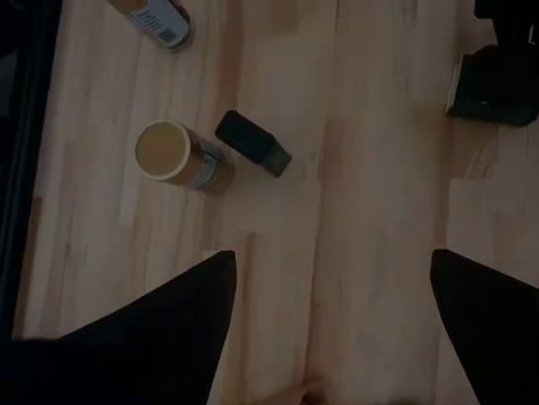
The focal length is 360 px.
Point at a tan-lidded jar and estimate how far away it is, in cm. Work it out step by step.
Position in the image: (180, 159)
Opposite edges: (172, 183), (196, 135)
Size in pixels = sqrt((196 - 172)^2 + (183 - 135)^2) = 54 px
Physical size: about 5.0 cm
Distance from the camera = focal length * physical size / size in pixels = 360 * 5.0 / 54 = 33.3 cm
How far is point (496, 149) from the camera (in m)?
0.384
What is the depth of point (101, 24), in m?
0.490
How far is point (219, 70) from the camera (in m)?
0.451
